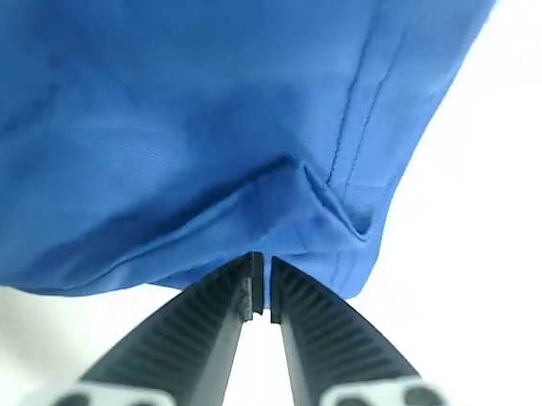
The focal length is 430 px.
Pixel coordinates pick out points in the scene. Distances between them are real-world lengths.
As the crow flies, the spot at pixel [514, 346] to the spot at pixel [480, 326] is 2 centimeters.
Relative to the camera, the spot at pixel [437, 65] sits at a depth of 14 centimeters.
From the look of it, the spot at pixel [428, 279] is 19 centimeters from the camera.
